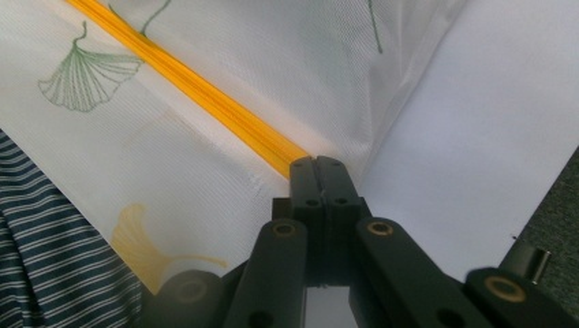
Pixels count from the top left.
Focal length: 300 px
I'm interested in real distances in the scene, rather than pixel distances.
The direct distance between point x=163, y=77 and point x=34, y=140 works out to 89 millimeters.
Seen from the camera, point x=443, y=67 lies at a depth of 153 millimeters.
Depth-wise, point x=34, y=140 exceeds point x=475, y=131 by 32 millimeters.
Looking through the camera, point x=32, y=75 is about 184 millimeters away.
